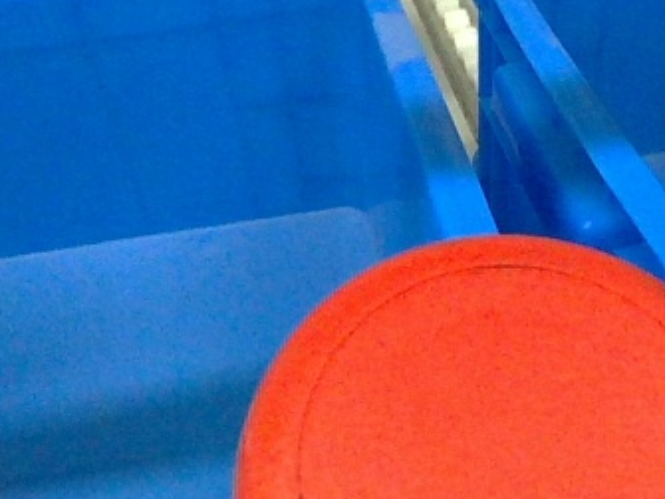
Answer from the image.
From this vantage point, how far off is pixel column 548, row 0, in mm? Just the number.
403
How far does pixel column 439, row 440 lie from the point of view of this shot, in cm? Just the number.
6.6
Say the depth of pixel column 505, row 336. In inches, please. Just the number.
2.6
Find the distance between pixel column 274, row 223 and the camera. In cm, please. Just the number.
47.0
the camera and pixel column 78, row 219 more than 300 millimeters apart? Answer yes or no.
yes
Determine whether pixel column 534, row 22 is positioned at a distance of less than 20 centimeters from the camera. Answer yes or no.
no
